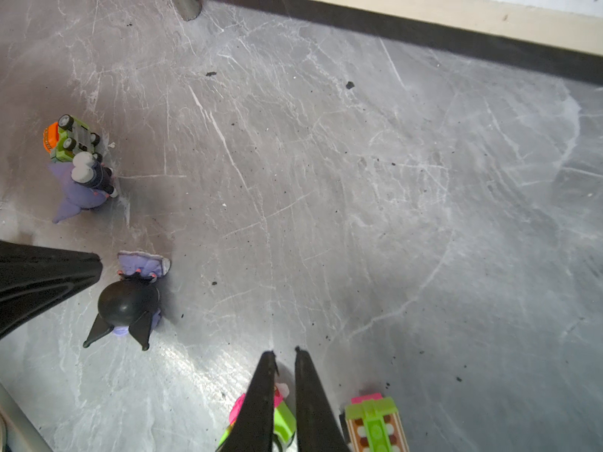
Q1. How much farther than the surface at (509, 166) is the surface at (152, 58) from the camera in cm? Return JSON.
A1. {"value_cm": 7.1}

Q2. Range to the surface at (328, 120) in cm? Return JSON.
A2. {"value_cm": 20.6}

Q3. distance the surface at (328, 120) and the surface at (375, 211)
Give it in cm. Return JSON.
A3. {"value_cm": 8.0}

